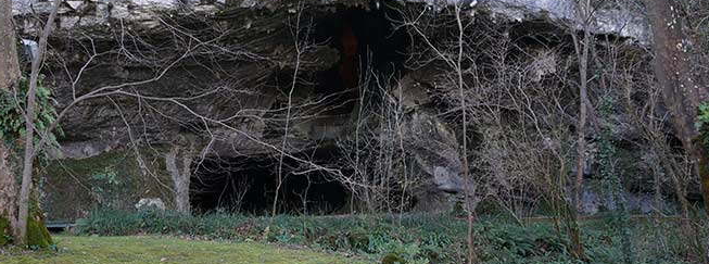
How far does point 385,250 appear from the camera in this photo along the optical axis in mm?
10222

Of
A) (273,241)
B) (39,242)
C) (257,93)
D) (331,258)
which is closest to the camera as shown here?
(39,242)

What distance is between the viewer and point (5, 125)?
776 centimetres

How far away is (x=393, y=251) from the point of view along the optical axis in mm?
8583

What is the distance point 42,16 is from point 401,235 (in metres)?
7.82

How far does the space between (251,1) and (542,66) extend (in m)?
5.84

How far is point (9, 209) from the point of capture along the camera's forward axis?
7.75m

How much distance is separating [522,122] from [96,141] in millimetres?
10405

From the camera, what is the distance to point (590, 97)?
16.4 meters

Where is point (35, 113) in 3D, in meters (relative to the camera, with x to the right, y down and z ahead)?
(-3.71, -0.21, 7.94)

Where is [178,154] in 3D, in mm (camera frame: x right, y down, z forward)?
(-4359, 566, 17156)

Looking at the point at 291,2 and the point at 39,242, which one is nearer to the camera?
the point at 39,242

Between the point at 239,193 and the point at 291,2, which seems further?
the point at 239,193

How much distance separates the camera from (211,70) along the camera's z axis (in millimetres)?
15562

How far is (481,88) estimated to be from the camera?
460 inches

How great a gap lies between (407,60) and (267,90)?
3.59 m

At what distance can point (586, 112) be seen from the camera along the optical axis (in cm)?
1344

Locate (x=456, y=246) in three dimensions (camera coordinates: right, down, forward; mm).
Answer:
(1466, 1647, 10308)

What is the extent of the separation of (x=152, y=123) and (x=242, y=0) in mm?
4423

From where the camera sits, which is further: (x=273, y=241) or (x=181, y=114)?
(x=181, y=114)

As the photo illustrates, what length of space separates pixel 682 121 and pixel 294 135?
1211cm

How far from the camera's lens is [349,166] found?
14217mm

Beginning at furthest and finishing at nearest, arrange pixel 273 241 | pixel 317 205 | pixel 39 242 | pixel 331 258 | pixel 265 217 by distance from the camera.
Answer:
pixel 317 205 → pixel 265 217 → pixel 273 241 → pixel 331 258 → pixel 39 242
